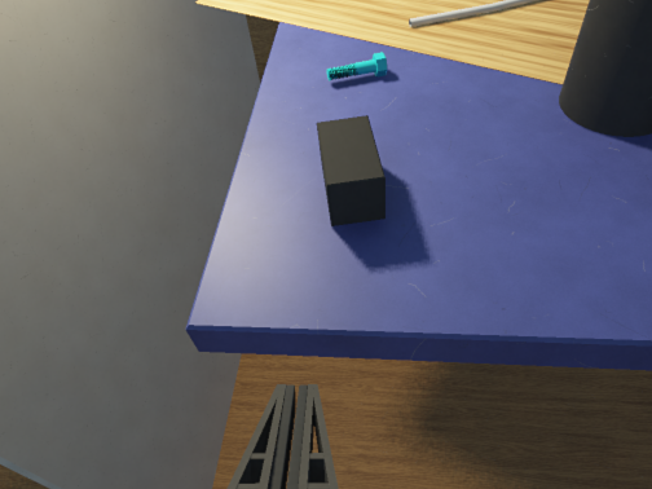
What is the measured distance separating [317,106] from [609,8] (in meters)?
0.200

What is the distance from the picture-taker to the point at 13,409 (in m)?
0.502

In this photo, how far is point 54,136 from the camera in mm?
562

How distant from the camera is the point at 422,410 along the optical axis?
45.47 inches

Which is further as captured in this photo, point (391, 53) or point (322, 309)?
point (391, 53)

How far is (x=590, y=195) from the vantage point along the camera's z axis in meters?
0.298

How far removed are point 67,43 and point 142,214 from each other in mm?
266

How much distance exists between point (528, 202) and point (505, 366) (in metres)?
1.016

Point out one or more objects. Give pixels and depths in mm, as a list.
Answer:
- bolt (360, 67): 394 mm
- box (352, 171): 280 mm
- mug (651, 34): 278 mm

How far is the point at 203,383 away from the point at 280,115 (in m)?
0.790

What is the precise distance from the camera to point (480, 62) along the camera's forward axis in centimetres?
40.1

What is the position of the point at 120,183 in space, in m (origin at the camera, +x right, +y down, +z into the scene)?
(-0.296, -0.088, 0.702)

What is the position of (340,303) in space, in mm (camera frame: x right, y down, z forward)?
(8, 32, 265)

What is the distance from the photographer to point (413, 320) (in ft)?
0.833

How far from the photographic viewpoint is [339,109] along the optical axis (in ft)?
1.243

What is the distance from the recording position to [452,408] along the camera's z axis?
115.3 cm
